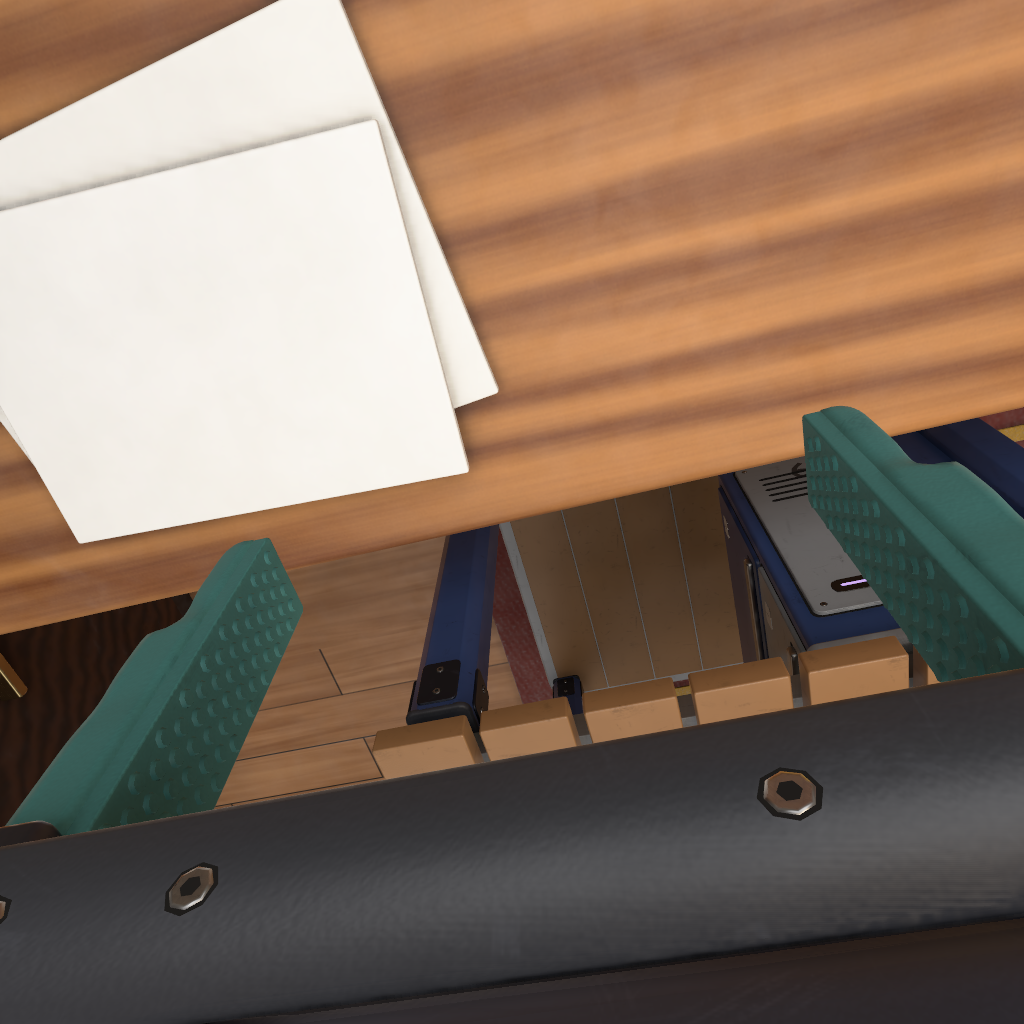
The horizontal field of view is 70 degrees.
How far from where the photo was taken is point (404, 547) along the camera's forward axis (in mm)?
1394

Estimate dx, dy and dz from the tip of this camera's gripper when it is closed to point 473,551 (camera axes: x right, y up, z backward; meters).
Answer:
(-0.042, -0.037, -0.560)

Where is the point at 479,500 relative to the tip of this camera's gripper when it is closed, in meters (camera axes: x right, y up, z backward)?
(-0.026, 0.009, -0.330)

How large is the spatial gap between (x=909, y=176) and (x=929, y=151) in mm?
14

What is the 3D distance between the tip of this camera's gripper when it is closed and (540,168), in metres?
0.298

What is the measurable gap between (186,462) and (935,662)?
44.5 cm

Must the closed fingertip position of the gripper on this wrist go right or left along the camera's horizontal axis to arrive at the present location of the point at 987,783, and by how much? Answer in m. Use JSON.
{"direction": "right", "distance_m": 0.030}

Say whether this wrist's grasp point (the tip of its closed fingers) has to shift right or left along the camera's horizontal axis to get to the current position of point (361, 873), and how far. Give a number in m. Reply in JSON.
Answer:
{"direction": "left", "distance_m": 0.017}

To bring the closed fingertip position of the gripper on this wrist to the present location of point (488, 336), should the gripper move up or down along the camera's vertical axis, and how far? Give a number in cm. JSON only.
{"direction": "up", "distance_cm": 10.5}

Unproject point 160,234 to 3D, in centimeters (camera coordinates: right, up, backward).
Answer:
(-18.9, 14.9, -39.2)

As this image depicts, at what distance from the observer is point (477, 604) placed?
0.643 m

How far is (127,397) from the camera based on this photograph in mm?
437

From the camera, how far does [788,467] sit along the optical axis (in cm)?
72.5

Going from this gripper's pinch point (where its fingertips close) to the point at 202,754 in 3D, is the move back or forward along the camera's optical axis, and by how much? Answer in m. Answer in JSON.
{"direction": "back", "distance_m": 0.036}

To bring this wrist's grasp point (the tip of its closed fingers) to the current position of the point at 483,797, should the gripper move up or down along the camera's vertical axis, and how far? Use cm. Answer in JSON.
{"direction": "down", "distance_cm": 2.3}

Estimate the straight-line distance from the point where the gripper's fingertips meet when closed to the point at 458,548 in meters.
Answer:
0.577

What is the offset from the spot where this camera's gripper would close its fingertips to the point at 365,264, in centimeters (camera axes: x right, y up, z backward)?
(-8.4, 13.6, -24.4)

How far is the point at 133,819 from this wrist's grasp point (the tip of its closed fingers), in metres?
0.087

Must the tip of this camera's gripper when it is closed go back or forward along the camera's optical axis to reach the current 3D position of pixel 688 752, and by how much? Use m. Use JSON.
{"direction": "back", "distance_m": 0.091}

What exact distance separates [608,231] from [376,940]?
399mm
